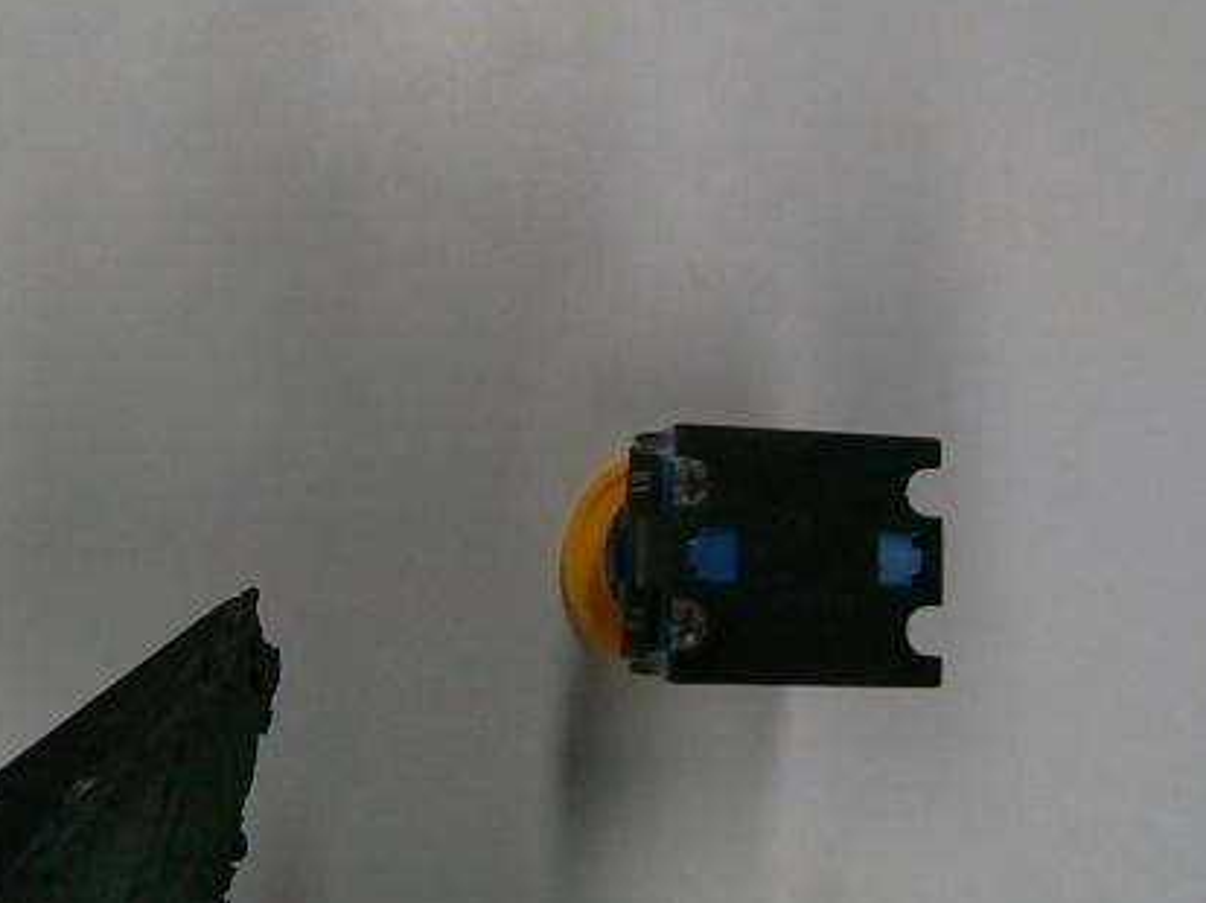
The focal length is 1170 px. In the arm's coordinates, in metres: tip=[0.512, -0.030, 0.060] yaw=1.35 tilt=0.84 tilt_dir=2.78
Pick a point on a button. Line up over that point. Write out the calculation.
Button: pixel (793, 554)
Where the gripper would land: (666, 671)
Error right in the image ≈ 0.013 m
Error up in the image ≈ 0.013 m
Image right, in the arm's axes = (cos(yaw), sin(yaw)) = (cos(1.35), sin(1.35)) = (0.219, 0.976)
Image up, in the arm's axes = (-sin(yaw), cos(yaw)) = (-0.976, 0.219)
Move = error right · image right + error up · image up = 0.013 · (0.219, 0.976) + 0.013 · (-0.976, 0.219) = (-0.010, 0.016) m
New position = tip + move = (0.512, -0.030) + (-0.010, 0.016) = (0.502, -0.014) m
Length of the move = √((-0.010)² + 0.016²) = 0.019 m
Already lined up (within 0.02 m)? 0.019 < 0.02, so yes
